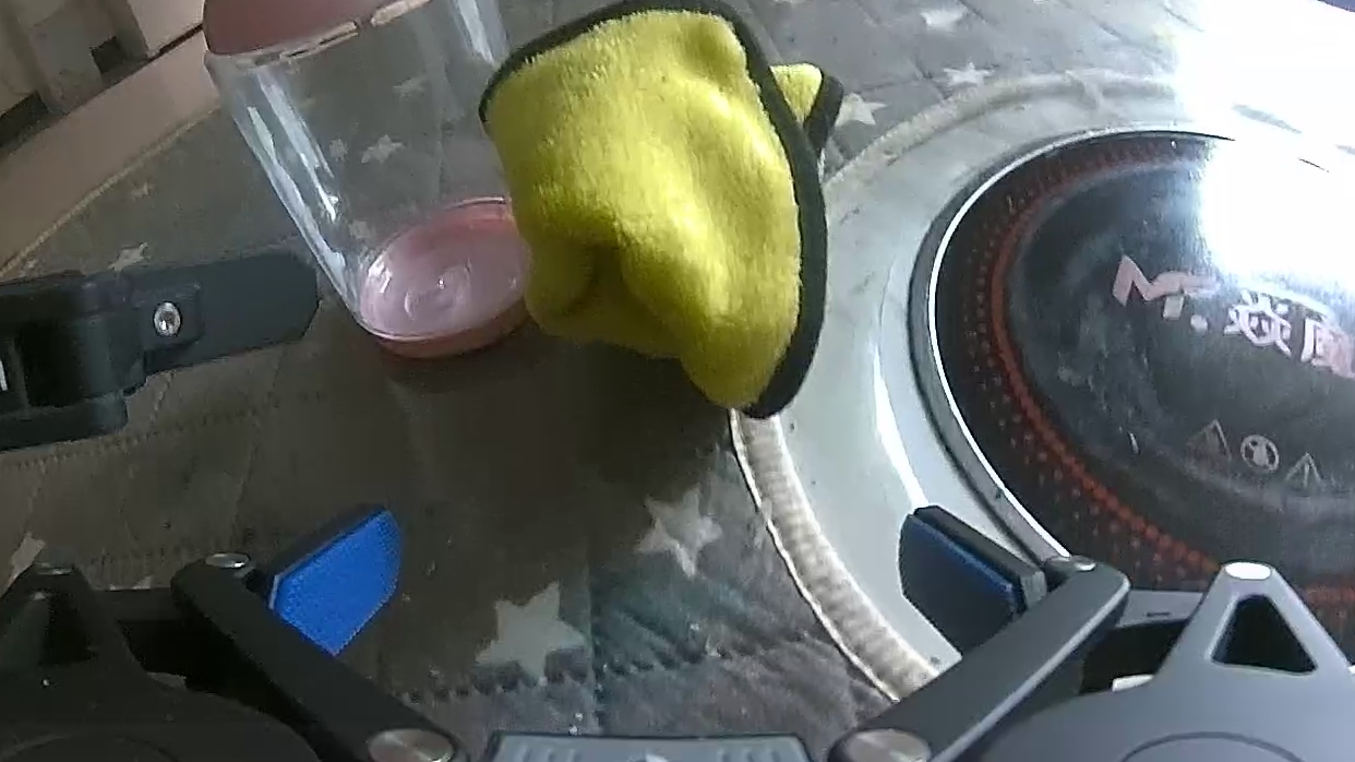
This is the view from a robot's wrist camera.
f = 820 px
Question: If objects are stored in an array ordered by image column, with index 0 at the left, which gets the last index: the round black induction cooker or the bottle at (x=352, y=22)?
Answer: the round black induction cooker

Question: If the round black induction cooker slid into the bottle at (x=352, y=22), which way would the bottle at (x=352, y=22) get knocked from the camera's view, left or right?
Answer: left

